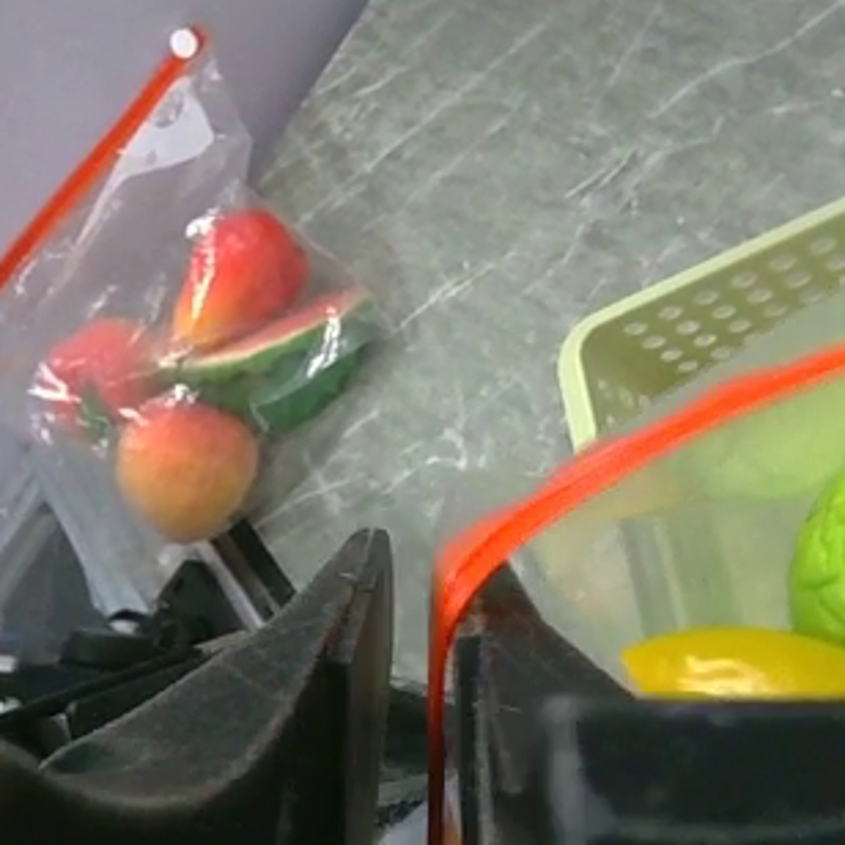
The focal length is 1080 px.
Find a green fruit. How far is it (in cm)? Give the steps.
Position in the image: (283, 374)
Edge pixels: (217, 405), (376, 329)
Apparent span = √((376 - 217)² + (405 - 329)²) = 176 px
Actual span ≈ 9.4 cm
Distance from the camera = focal length × actual span / apparent span = 1080 × 9.4 / 176 = 57.7 cm
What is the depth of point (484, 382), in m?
0.534
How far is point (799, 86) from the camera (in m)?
0.466
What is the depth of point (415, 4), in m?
0.621
